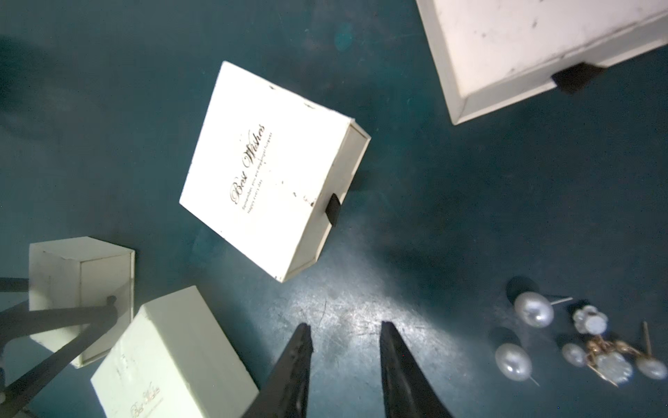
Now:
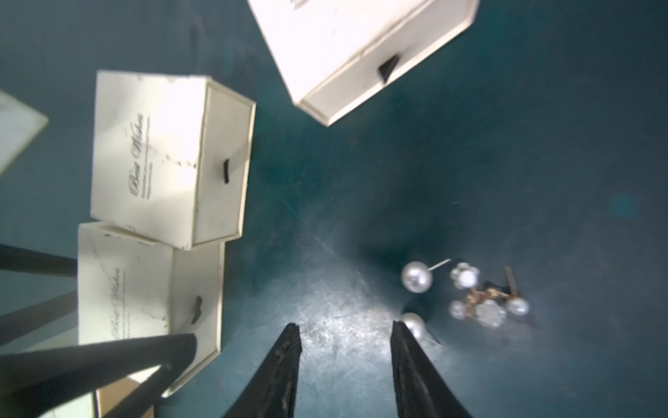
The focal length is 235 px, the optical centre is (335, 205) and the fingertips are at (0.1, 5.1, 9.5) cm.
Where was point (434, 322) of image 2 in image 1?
[536, 359]
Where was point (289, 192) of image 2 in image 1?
[390, 187]
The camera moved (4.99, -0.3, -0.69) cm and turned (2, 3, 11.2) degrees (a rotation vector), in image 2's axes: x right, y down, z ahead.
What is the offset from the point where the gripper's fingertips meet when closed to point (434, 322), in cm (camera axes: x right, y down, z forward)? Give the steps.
In image 1: (536, 359)
Lens distortion: small
Corrected for the turn = (536, 359) rotated by (-2, -3, -11.2) degrees = (545, 323)
Shift in x = 545 - 434 = 111 px
Pixels from centre = 545 - 335 = 210 px
Depth = (focal length · move right - pixels from centre · move ahead) / shift = (235 · 4.99 - 210 · (-0.69)) / 111 = (1172.65 - (-144.9)) / 111 = 1317.55 / 111 = 11.9 cm
Right of the camera ≈ 5.0 cm
Down from the camera ≈ 5.5 cm
Offset = (right, down, depth) - fingertips = (5.0, 5.5, 11.9) - (0.1, 5.1, 9.5) = (4.9, 0.4, 2.4) cm
If I closed now, would that point be between the fingertips? no
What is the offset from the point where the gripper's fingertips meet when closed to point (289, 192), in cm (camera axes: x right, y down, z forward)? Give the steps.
In image 1: (390, 187)
Lens distortion: small
Corrected for the turn = (390, 187) rotated by (-2, -3, -11.2) degrees = (373, 186)
Shift in x = 373 - 289 = 84 px
Pixels from centre = 373 - 335 = 38 px
Depth = (focal length · move right - pixels from centre · move ahead) / shift = (235 · 4.99 - 38 · (-0.69)) / 84 = (1172.65 - (-26.22)) / 84 = 1198.87 / 84 = 14.3 cm
Right of the camera = (x - centre x) · depth / focal length = (289 - 335) · 14.3 / 235 = -2.8 cm
Down from the camera = (y - centre y) · depth / focal length = (192 - 205) · 14.3 / 235 = -0.8 cm
Offset = (right, down, depth) - fingertips = (-2.8, -0.8, 14.3) - (0.1, 5.1, 9.5) = (-2.9, -5.9, 4.8) cm
If I closed now, would that point be between the fingertips? no
